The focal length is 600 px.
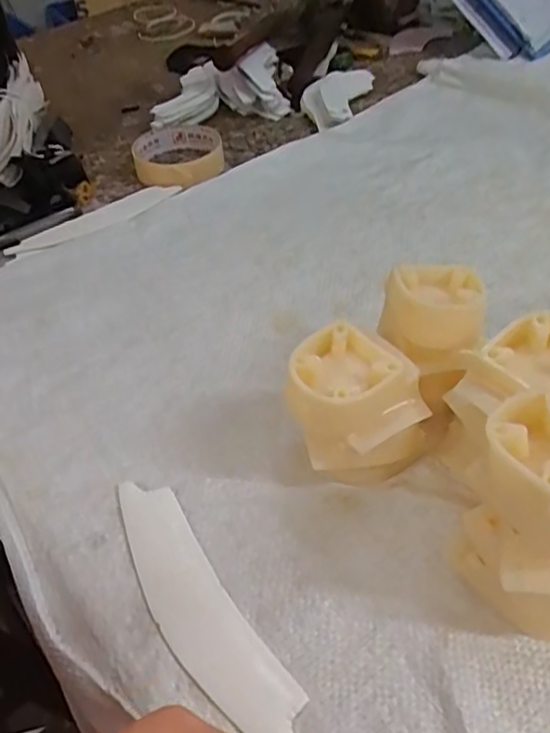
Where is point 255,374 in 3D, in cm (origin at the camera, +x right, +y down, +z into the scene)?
(-1.3, 0.5, 38.9)

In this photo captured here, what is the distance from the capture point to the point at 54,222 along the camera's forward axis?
516 millimetres

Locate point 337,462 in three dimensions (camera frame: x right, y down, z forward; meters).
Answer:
(0.032, 0.049, 0.304)

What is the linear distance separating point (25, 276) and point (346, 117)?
361mm

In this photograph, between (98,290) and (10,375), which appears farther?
(98,290)

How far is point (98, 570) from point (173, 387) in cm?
12.6

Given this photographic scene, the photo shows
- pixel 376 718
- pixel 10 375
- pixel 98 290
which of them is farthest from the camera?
pixel 98 290

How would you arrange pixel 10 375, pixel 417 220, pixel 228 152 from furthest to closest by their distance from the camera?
pixel 228 152, pixel 417 220, pixel 10 375

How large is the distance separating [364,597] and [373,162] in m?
0.42

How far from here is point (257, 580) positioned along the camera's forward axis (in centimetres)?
29.1

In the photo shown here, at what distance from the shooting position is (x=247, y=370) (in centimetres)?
39.3

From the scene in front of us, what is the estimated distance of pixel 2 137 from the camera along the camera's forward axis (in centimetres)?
55.2

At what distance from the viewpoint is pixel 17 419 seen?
36.6 cm

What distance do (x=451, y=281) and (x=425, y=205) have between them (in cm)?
20.8

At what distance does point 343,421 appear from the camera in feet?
0.92

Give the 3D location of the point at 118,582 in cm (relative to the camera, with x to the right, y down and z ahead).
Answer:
(-7.7, 10.7, 29.7)

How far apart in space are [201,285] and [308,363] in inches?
7.73

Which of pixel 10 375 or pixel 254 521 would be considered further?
pixel 10 375

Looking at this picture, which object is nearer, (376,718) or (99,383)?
(376,718)

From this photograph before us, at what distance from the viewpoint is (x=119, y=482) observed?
33.3cm

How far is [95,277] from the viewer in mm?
455

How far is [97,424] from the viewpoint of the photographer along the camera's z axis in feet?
1.21

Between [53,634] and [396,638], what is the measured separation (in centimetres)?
16.5
